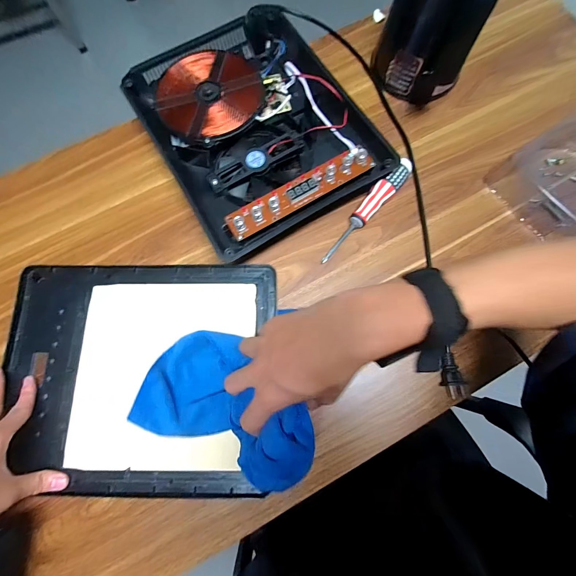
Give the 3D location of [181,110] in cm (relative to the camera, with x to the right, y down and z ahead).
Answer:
(-15.3, -25.5, 41.6)

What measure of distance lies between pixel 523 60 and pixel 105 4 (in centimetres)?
206.3

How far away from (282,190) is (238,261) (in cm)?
11.6

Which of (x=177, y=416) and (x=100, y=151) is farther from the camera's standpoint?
(x=100, y=151)

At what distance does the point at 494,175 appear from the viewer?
43.6cm

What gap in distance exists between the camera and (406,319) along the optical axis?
20.8 centimetres

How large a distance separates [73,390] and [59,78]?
189.8 centimetres

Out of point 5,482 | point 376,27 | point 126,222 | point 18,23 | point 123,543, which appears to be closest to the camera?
point 5,482

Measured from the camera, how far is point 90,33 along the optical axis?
4.996ft

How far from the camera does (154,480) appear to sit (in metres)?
0.342

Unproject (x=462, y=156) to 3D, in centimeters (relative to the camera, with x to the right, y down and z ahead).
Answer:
(27.2, -20.6, 45.4)

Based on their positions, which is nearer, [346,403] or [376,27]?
[346,403]

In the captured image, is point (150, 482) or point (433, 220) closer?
point (150, 482)

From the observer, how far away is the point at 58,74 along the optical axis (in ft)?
4.901

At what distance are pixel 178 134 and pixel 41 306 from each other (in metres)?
0.304

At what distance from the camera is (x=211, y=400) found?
0.330 meters

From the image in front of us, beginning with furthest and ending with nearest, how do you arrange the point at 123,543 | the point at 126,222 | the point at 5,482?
1. the point at 126,222
2. the point at 123,543
3. the point at 5,482

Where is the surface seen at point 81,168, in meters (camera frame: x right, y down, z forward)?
(-0.322, -0.186, 0.453)

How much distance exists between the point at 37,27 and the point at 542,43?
6.659 ft

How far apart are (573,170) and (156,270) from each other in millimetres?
640

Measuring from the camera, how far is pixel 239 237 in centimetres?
36.5

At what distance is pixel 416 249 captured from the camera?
41.0cm

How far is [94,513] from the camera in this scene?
1.118 feet
